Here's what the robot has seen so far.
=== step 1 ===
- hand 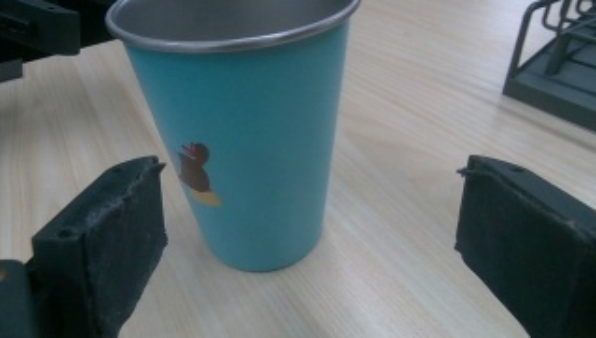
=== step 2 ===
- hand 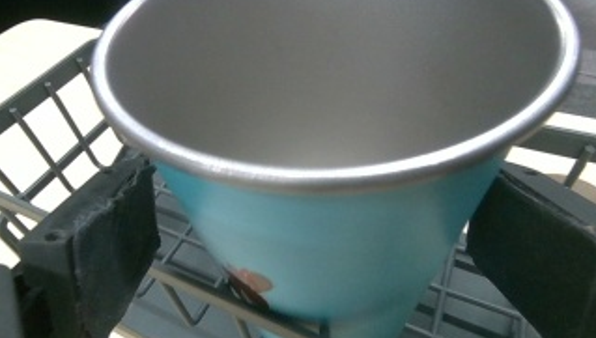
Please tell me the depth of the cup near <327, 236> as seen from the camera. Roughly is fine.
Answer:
6 centimetres
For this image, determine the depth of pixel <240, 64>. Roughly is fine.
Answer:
12 centimetres
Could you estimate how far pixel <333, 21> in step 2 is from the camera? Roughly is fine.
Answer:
12 centimetres
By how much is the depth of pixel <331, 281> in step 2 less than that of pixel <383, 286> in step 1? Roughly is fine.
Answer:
10 centimetres
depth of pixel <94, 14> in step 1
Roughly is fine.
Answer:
74 centimetres
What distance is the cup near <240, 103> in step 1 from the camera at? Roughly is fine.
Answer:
12 centimetres
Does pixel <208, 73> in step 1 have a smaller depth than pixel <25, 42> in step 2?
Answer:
yes
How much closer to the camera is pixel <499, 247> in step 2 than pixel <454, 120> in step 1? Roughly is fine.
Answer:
19 centimetres
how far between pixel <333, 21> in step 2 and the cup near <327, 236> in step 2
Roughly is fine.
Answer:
8 centimetres
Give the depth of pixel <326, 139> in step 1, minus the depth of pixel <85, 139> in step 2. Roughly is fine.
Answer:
-5 centimetres
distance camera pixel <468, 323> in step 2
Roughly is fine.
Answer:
17 centimetres
